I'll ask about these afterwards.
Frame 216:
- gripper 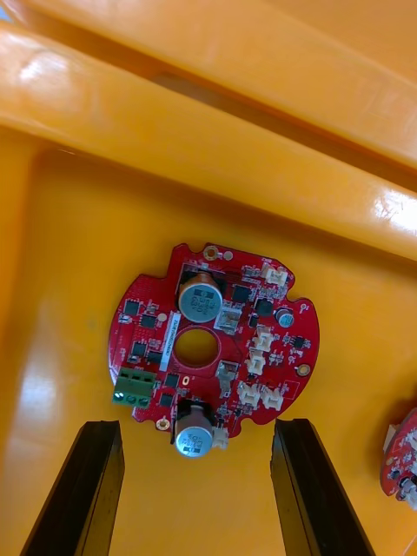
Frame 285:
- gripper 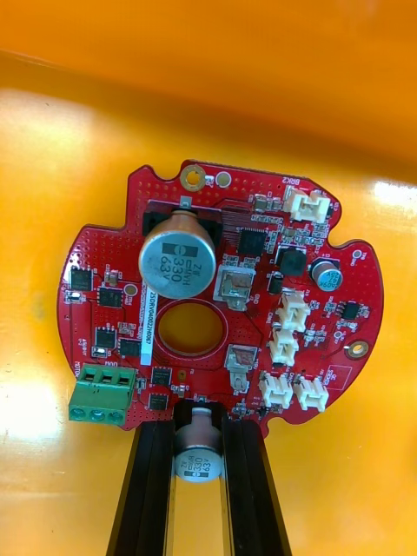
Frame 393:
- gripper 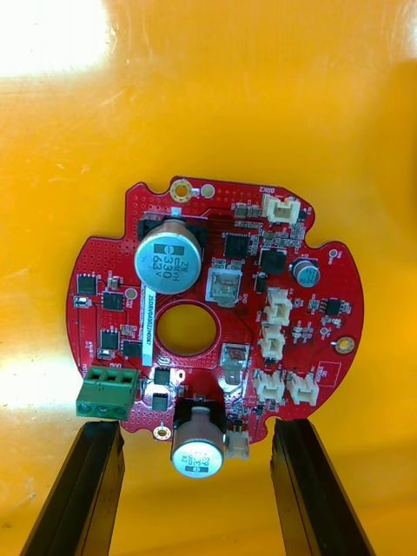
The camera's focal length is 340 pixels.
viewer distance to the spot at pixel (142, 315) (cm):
10.4
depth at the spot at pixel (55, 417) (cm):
12.0
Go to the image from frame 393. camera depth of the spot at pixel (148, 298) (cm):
10.2
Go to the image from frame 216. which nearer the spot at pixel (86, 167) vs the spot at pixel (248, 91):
spot at pixel (248, 91)
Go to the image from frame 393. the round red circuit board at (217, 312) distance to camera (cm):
10.4
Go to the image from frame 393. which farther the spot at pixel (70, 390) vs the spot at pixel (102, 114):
spot at pixel (70, 390)
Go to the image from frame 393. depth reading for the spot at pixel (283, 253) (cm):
9.5
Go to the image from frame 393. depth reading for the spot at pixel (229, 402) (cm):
11.5
